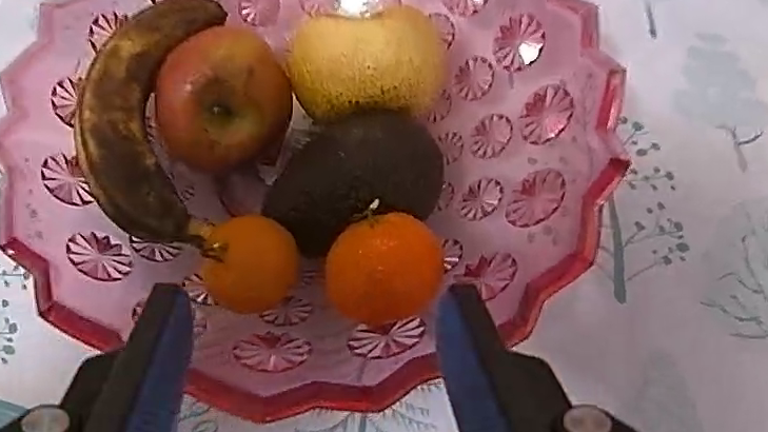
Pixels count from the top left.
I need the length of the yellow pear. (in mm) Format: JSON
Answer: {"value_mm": 71}
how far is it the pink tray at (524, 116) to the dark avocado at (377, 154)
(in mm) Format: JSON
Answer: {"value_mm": 78}
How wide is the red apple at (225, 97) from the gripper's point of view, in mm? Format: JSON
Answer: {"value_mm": 62}
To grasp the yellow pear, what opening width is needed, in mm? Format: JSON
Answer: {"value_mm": 41}
